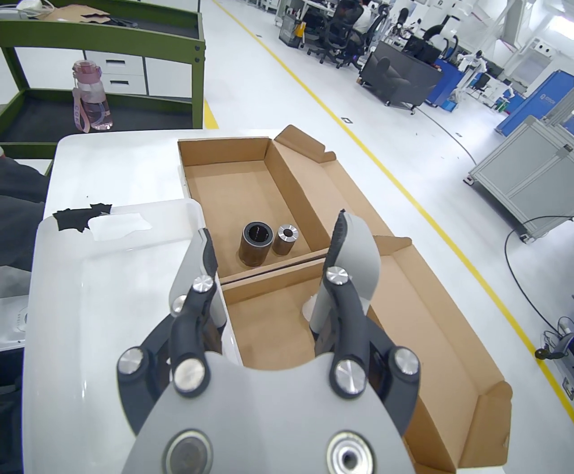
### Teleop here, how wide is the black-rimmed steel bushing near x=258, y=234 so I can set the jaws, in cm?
4.6 cm.

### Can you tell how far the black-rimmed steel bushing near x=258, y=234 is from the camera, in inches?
14.5 in.

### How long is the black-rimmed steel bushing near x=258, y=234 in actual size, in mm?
81 mm.

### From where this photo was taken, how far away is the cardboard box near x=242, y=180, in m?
0.504 m.

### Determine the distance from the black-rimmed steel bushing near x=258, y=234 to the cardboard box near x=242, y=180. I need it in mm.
190 mm.

